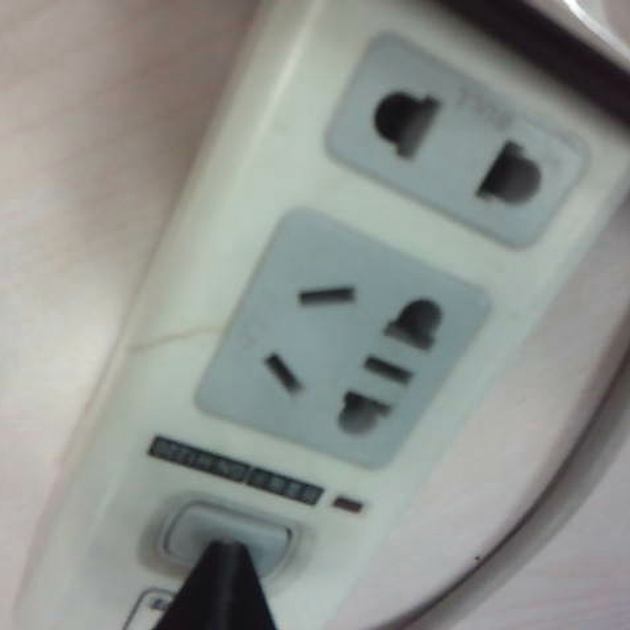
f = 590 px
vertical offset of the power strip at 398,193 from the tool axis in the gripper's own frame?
up by 5.5 cm
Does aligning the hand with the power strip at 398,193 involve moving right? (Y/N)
Y
